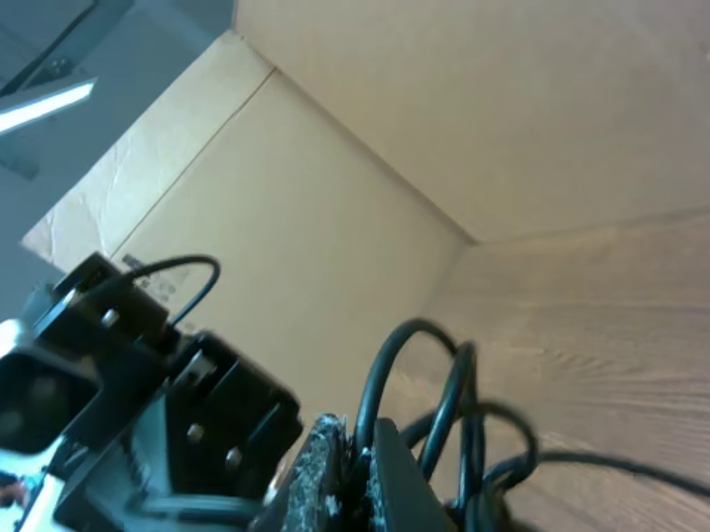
[INFO] point [391, 160] distance from lens: 113.4 centimetres.
[INFO] point [206, 278] → point [306, 345] length: 27.6 centimetres.
[INFO] farther object (point [221, 482] | point [227, 107]): Point [227, 107].
[INFO] point [222, 438] depth estimate: 21.2 centimetres.
[INFO] point [306, 345] distance from lens: 114.0 centimetres.
[INFO] point [126, 405] camera distance: 21.8 centimetres.
[INFO] range point [222, 438] to point [126, 405]: 4.7 centimetres.
[INFO] point [206, 278] distance from viewpoint: 108.2 centimetres.
